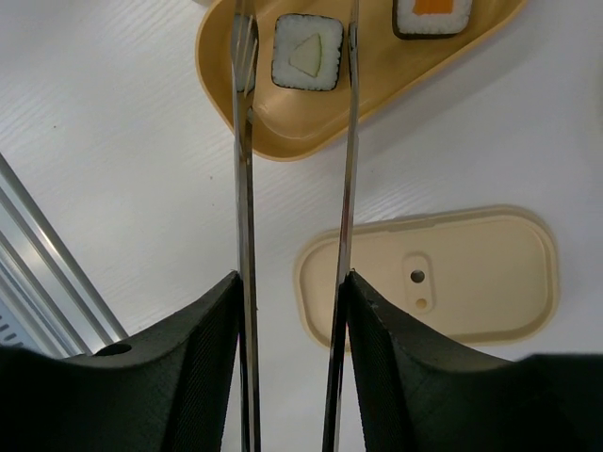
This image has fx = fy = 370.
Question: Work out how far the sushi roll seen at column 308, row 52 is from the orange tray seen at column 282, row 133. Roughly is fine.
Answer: 57 millimeters.

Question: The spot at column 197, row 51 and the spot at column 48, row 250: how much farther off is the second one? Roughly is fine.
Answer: 114 millimeters.

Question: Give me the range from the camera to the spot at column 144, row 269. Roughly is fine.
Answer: 318 millimeters.

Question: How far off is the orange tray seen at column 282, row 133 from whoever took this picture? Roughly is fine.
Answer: 257 millimeters.

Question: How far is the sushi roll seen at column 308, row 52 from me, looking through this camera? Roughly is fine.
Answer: 218 millimeters.

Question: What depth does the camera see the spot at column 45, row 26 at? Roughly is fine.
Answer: 267 millimeters.

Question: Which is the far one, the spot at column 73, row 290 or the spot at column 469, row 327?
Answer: The spot at column 73, row 290.

